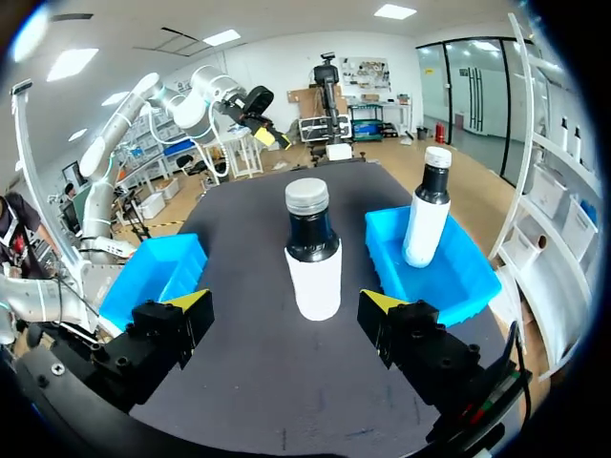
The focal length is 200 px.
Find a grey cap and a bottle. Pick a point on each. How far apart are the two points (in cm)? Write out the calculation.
Grey cap: pixel (306, 195), depth ≈ 17.4 cm
Bottle: pixel (430, 210), depth ≈ 24.1 cm
Offset across the image ≈ 18.2 cm
Depth offset = 24.1 − 17.4 = 6.7 cm
Total distance = √(offset across the image² + depth offset²) = √(18.2² + 6.7²) = 19.4 cm
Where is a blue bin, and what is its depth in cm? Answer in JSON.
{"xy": [459, 281], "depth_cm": 25.2}
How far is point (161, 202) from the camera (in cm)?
251.2
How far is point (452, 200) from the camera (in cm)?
165.0
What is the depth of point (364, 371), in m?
0.20
